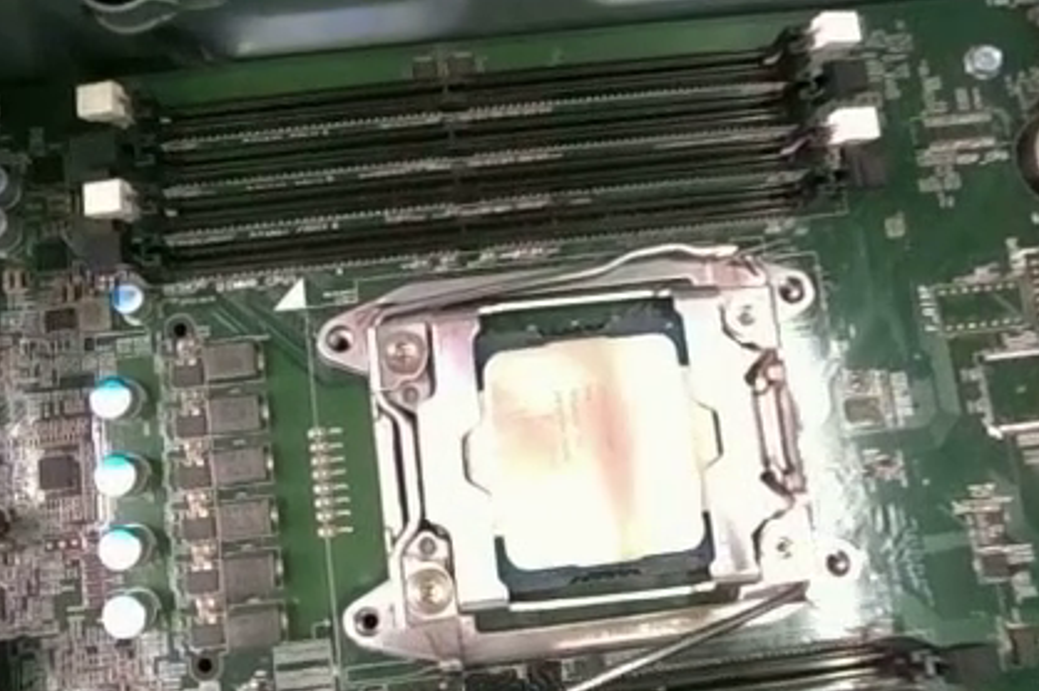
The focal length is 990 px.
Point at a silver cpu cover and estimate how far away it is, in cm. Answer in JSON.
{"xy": [587, 456], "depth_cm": 19.1}
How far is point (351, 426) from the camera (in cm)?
19.9
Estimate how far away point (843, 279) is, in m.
0.207
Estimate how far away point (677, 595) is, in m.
0.192
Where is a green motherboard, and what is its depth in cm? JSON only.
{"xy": [1012, 388], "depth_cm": 20.5}
